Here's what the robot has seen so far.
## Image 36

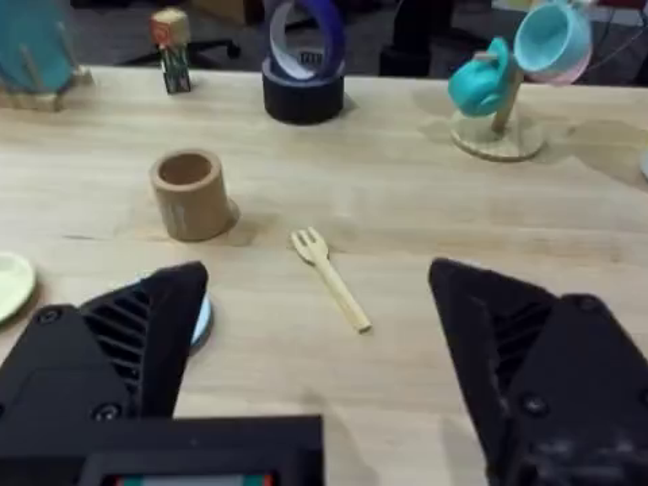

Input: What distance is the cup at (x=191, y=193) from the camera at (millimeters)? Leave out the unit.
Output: 386
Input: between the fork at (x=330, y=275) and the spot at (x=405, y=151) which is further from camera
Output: spot at (x=405, y=151)
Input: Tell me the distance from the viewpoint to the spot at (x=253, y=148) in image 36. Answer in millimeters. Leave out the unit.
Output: 523
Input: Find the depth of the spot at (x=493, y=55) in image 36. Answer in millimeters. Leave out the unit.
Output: 463
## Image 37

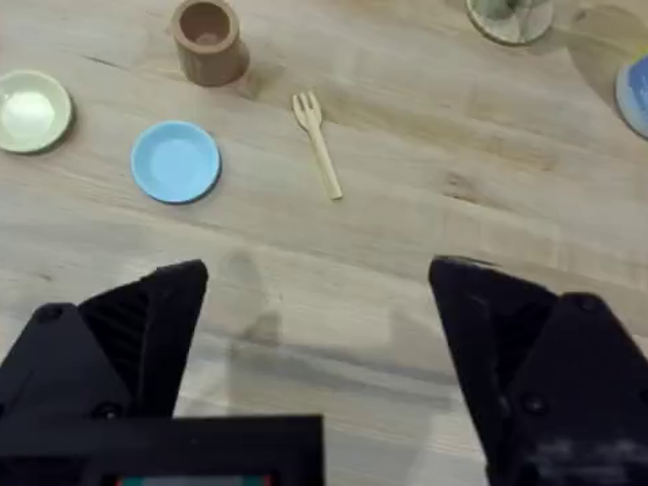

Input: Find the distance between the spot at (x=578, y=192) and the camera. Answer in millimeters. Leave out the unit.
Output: 516
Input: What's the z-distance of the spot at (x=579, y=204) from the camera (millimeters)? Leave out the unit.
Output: 514
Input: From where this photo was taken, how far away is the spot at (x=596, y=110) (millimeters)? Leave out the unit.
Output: 540
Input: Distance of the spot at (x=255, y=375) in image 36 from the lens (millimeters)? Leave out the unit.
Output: 337
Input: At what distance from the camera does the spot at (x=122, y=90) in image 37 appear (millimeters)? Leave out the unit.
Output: 464
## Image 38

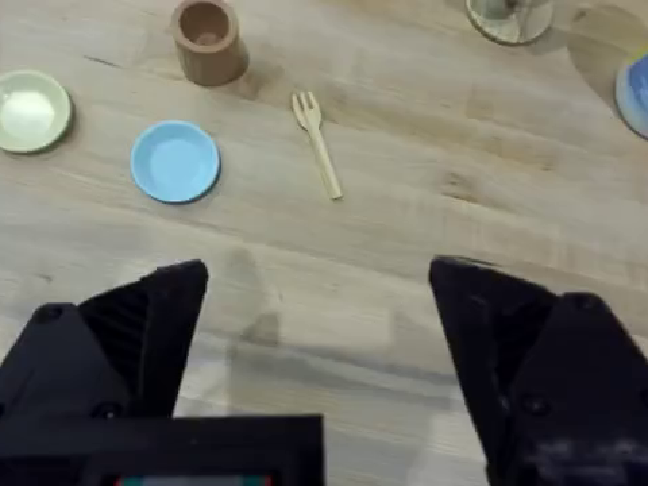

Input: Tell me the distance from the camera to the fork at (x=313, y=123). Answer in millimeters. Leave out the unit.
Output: 480
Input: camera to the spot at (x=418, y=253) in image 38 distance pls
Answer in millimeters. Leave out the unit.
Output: 476
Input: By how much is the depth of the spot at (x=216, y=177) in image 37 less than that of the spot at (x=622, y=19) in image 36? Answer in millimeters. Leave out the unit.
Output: 2325
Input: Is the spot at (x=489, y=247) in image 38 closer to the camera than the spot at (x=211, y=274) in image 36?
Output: No
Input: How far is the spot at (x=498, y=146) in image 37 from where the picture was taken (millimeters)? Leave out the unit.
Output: 513
